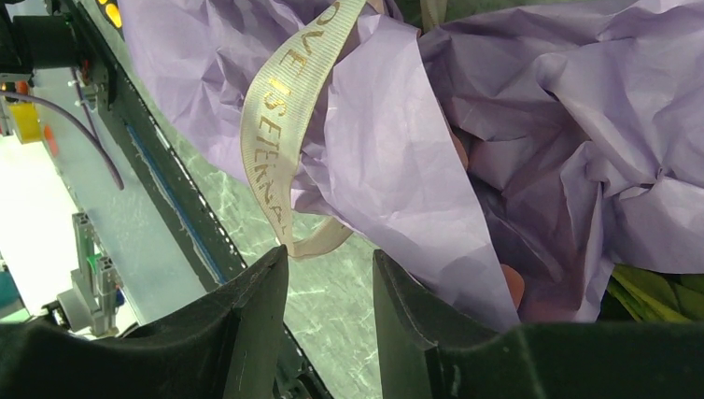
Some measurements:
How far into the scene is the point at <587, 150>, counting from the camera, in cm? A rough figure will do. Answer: 12
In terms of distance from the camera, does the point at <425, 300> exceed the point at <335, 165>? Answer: no
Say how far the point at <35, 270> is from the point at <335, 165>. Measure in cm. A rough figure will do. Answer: 299
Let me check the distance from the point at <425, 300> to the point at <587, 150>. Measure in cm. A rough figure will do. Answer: 7
